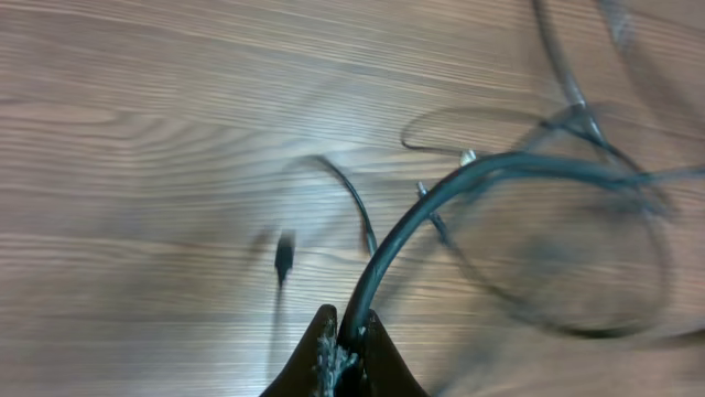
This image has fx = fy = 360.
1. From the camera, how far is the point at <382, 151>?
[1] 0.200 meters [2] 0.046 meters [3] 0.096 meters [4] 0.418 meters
[4] 0.418 meters
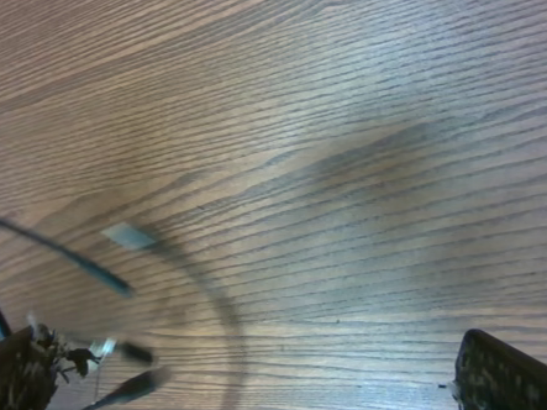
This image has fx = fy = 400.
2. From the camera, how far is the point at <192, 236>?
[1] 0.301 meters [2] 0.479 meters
[1] 0.301 meters
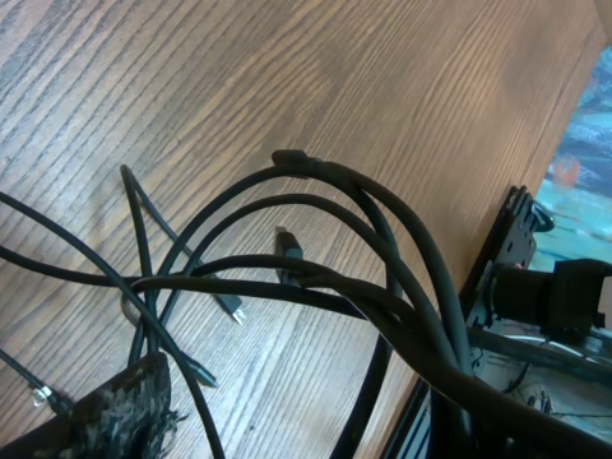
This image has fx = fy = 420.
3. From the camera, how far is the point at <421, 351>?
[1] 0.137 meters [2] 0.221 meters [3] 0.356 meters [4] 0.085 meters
[4] 0.085 meters
